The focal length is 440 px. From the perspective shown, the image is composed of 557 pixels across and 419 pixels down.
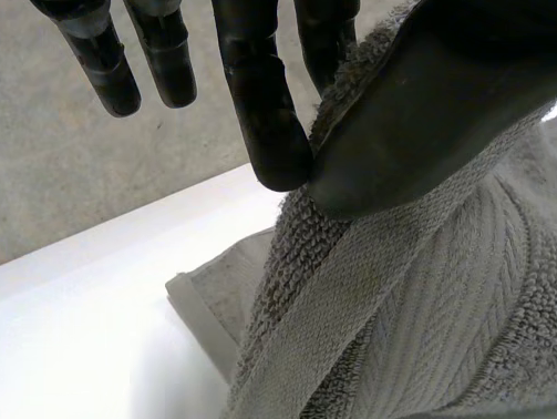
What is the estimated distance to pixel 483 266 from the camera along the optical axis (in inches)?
5.63

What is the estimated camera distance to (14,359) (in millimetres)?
338

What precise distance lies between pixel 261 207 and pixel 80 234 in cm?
29.9

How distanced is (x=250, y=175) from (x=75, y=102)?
0.252 meters

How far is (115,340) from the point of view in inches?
12.47

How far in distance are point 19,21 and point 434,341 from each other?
2.031ft

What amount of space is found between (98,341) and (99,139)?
0.381m

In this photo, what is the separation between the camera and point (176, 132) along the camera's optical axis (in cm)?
66.4

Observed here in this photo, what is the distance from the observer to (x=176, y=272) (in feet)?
1.292

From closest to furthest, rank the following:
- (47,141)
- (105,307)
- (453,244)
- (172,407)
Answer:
(453,244)
(172,407)
(105,307)
(47,141)

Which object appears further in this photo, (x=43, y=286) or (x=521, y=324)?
(x=43, y=286)

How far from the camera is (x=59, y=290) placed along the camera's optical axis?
17.51 inches

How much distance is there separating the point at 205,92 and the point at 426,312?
58.3cm

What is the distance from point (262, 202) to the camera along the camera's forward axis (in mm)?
499

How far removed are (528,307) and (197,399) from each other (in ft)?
0.565

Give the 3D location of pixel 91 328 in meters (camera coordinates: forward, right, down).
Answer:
(0.346, -0.146, 0.094)

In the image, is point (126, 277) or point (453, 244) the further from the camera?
point (126, 277)

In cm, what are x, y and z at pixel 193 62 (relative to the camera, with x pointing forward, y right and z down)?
(65.1, -12.3, -21.3)

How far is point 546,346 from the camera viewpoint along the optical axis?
144mm

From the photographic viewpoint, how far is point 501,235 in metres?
0.145

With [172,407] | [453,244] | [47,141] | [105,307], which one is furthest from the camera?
[47,141]

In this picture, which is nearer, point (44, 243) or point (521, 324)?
point (521, 324)

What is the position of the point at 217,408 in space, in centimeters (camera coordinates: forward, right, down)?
(22.4, -3.2, 10.3)
